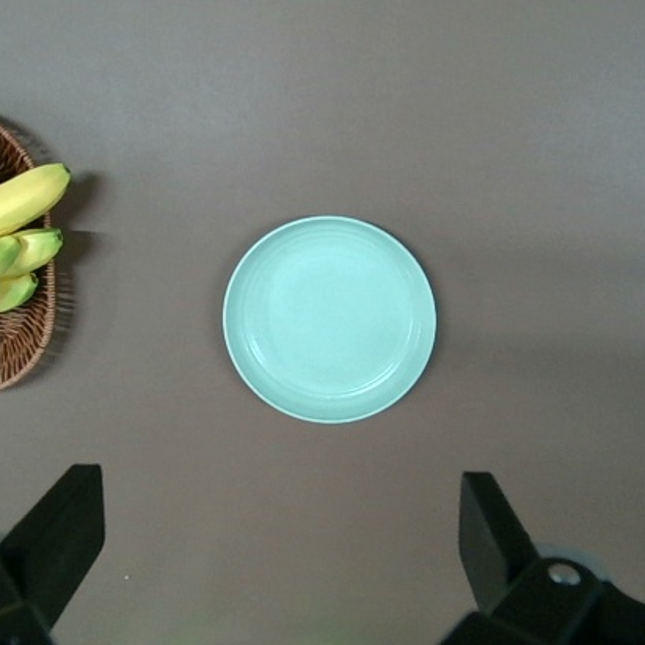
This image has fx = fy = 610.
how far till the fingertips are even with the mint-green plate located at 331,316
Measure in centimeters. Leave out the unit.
42.4
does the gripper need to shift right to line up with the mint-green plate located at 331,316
yes
